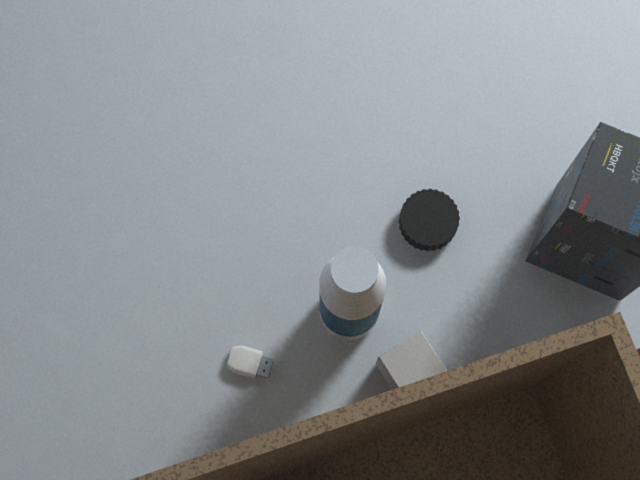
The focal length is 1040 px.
How far is the cube near [409, 362] from me, looking through this camera, in m? Format: JSON
Answer:
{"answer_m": 0.733}
Camera-to-cap near [429, 219] range, in m? Format: JSON
Answer:
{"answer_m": 0.782}
how much further is the plug near [249, 362] than the bottle near [351, 293] from the cam
Answer in m. Format: JSON
Answer:
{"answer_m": 0.108}
Which of the point at [579, 156] and the point at [208, 31] is at the greater distance from the camera? Format: JSON
Answer:
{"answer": "point at [208, 31]"}
Work out how far the point at [547, 359] is from the camera's viewpoint. Answer in m. Format: JSON
Answer:
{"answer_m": 0.572}
Is the point at [272, 146] less than 0.5 m out from the lens? Format: JSON
Answer:
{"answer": false}
